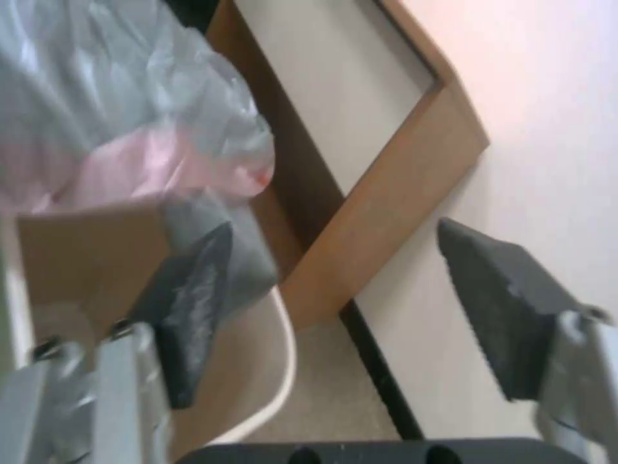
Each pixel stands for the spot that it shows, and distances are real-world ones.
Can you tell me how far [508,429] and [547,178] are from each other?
1.201 feet

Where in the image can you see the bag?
(129,116)

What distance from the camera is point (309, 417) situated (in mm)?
595

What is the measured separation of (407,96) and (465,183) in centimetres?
33.7

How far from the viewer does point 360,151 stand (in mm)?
402

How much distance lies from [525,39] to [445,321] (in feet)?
1.42

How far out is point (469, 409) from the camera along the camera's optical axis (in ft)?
2.10

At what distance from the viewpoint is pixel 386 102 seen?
38.2 cm

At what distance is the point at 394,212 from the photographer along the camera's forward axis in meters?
0.53

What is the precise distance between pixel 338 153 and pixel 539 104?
41.2 cm

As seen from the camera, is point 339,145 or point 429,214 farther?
point 429,214

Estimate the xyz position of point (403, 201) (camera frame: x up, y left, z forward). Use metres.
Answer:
(0.036, -0.156, 0.518)

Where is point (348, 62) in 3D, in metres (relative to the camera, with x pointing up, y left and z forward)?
(0.166, -0.052, 0.412)

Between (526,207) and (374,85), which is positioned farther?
(526,207)

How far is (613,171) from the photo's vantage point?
50.7cm

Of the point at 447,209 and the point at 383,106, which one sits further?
the point at 447,209

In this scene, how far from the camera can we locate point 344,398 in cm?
67.8

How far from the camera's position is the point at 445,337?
664 mm
